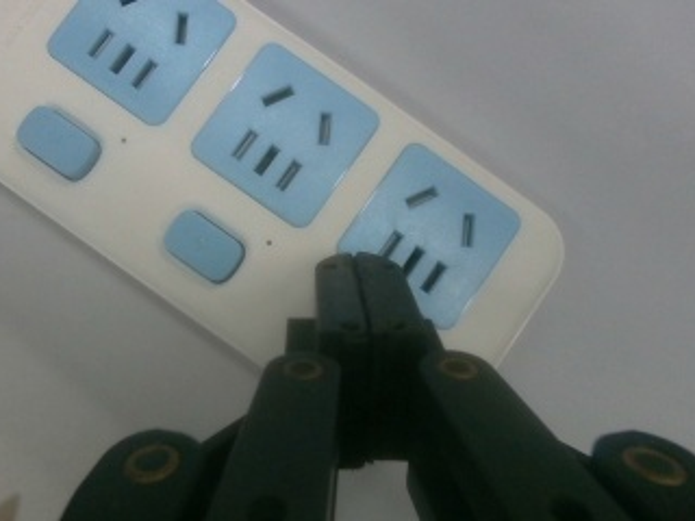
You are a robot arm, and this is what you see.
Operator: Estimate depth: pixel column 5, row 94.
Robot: From the lens, pixel column 5, row 94 is about 4.1 in away.
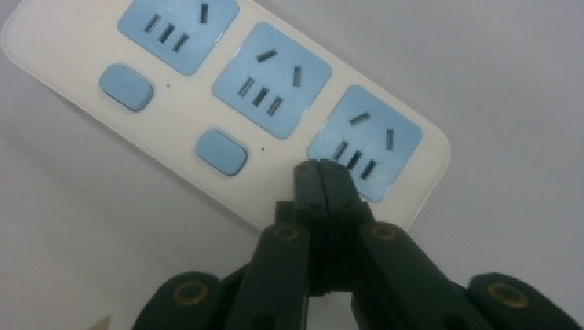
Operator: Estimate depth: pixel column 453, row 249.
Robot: From the lens, pixel column 453, row 249 is about 5.6 in away.
